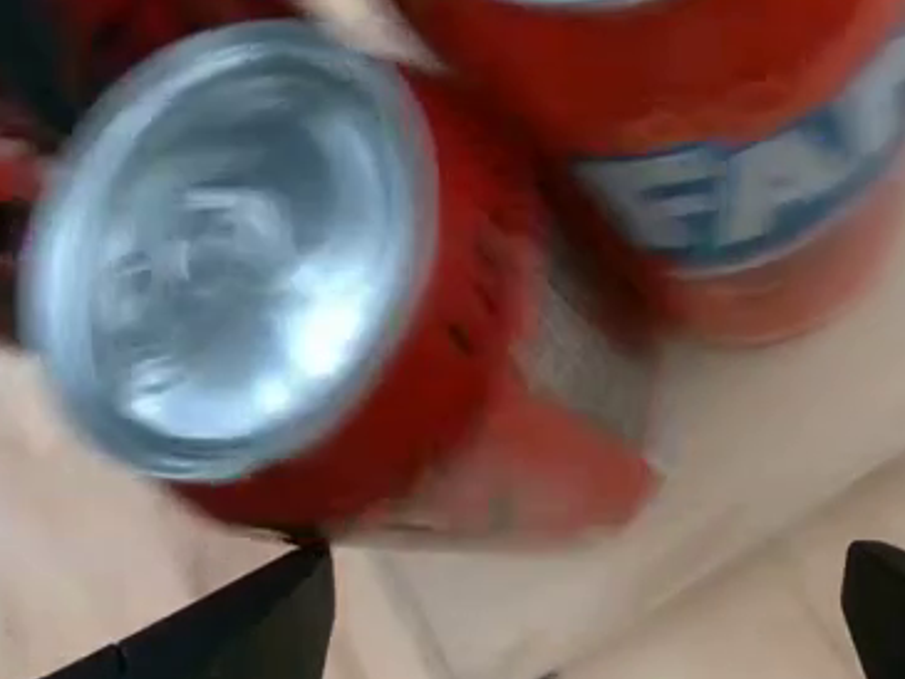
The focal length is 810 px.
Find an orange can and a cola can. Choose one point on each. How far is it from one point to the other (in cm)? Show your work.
Orange can: at (717, 97), depth: about 9.4 cm
Cola can: at (326, 343), depth: about 8.5 cm
Gap across the image: about 5.3 cm
Depth gap = 9.4 - 8.5 = 0.9 cm
Distance = sqrt(gap across the image^2 + depth gap^2) = sqrt(5.3^2 + 0.9^2) = 5.4 cm
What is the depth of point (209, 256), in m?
0.09
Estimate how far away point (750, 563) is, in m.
0.22
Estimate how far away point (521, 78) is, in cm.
9.7
